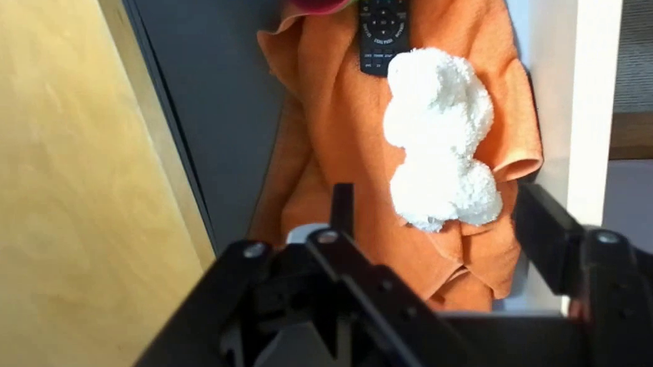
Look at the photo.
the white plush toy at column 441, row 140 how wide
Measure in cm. 9 cm.
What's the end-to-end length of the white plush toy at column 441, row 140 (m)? 0.15 m.
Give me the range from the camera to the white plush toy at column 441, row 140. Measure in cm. 39 cm.
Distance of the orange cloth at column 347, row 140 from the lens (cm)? 46 cm.
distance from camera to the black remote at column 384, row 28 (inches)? 16 in.
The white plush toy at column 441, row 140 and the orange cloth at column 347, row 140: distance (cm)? 11 cm.
